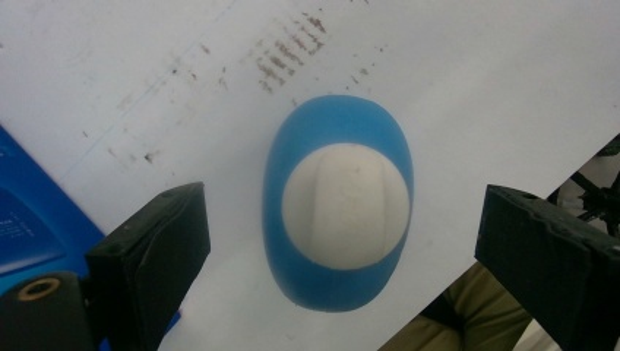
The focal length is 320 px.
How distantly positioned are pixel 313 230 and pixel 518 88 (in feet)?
0.887

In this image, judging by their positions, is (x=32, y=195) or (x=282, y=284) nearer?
(x=282, y=284)

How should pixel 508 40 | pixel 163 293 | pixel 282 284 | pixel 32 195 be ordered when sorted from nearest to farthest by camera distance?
1. pixel 163 293
2. pixel 282 284
3. pixel 32 195
4. pixel 508 40

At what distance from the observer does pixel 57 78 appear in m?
0.266

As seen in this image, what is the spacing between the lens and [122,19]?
26.3cm

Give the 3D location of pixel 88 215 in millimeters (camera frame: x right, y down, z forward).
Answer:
(-192, 34, 272)

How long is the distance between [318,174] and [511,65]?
269 mm

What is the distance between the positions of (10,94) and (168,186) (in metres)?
0.154

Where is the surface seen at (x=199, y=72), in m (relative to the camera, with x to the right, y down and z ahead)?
(-0.093, -0.087, 0.265)

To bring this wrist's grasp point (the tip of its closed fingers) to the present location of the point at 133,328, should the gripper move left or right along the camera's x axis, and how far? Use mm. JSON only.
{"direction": "left", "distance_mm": 46}

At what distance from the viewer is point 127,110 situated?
267 millimetres

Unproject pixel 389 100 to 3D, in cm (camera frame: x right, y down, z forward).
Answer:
(6.6, -6.3, 26.5)

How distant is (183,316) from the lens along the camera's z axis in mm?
277

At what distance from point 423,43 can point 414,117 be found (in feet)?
0.203

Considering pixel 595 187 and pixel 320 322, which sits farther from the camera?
pixel 595 187

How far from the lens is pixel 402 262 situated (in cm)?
27.3

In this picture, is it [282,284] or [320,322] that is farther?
[320,322]

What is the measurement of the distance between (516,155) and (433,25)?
0.426 ft

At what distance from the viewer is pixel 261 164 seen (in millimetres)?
269

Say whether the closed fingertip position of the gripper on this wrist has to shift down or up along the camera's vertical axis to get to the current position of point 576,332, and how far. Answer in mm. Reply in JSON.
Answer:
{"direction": "down", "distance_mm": 25}

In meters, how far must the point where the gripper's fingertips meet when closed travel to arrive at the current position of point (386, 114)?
0.164

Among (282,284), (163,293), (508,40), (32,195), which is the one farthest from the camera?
(508,40)

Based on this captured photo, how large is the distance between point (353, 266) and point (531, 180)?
259 mm

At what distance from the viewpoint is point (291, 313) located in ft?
0.906

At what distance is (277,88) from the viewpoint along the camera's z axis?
0.870 ft

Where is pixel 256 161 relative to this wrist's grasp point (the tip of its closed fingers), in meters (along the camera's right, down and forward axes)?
(-0.055, -0.020, 0.155)

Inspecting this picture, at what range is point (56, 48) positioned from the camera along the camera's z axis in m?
0.265
